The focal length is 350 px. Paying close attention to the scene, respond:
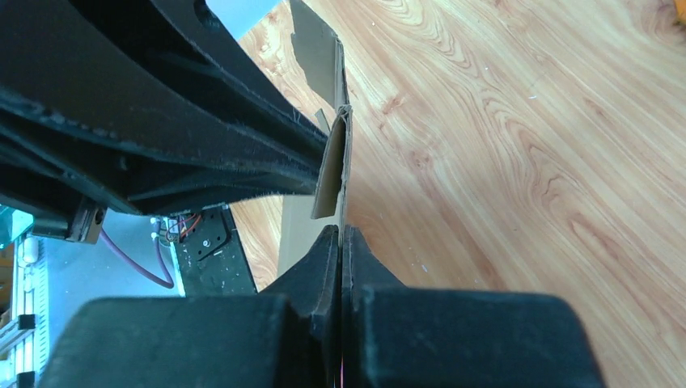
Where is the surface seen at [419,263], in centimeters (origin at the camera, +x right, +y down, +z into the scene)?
(8.8, 7.9, 38.0)

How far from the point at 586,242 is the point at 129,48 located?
1.219ft

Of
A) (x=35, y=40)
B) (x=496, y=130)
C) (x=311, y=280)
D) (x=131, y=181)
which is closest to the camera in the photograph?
(x=35, y=40)

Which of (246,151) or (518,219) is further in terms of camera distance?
(518,219)

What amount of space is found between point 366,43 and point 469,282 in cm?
35.0

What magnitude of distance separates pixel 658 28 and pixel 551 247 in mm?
239

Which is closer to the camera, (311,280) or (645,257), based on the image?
(311,280)

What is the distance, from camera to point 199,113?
0.092 metres

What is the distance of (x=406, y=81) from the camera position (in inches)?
17.70

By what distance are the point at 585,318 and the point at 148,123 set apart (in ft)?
1.200

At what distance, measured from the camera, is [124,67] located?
0.236 ft

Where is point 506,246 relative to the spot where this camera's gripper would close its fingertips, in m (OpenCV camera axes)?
(0.173, 0.036, 0.196)

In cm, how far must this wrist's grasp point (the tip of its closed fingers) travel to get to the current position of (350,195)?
29.3

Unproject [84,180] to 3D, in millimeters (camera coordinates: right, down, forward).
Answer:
(-66, -3, 89)

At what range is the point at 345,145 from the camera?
4.88 inches

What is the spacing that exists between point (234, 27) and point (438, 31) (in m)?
0.395

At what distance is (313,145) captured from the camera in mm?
134

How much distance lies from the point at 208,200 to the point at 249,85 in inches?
2.25

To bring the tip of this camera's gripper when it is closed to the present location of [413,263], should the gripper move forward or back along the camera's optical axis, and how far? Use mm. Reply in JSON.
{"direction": "forward", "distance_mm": 234}

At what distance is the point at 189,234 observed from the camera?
1.781 ft

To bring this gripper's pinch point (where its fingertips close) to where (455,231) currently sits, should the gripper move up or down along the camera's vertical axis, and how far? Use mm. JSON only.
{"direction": "down", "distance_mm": 24}

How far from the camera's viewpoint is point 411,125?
429 millimetres

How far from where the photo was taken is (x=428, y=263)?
376 mm

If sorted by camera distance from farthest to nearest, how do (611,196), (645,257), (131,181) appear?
1. (611,196)
2. (645,257)
3. (131,181)

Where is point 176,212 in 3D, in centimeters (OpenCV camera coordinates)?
(-6.6, 0.8, 14.1)

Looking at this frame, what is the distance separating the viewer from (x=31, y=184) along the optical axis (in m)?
0.102

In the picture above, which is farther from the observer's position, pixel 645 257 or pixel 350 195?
pixel 350 195
